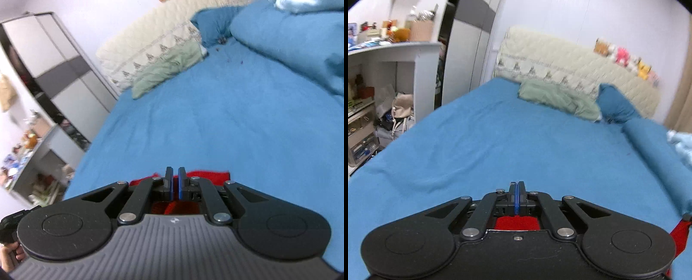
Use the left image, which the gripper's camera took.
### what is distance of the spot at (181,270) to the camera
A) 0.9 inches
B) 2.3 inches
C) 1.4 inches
C) 1.4 inches

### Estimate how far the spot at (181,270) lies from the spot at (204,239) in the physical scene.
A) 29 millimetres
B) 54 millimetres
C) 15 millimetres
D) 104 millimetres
C) 15 millimetres

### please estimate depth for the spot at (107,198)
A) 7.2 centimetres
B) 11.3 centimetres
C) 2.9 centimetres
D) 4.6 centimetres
A) 7.2 centimetres

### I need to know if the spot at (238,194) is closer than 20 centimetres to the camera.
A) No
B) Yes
B) Yes

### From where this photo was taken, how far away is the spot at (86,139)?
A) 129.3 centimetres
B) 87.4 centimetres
A) 129.3 centimetres

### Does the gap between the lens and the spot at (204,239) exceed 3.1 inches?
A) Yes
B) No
B) No

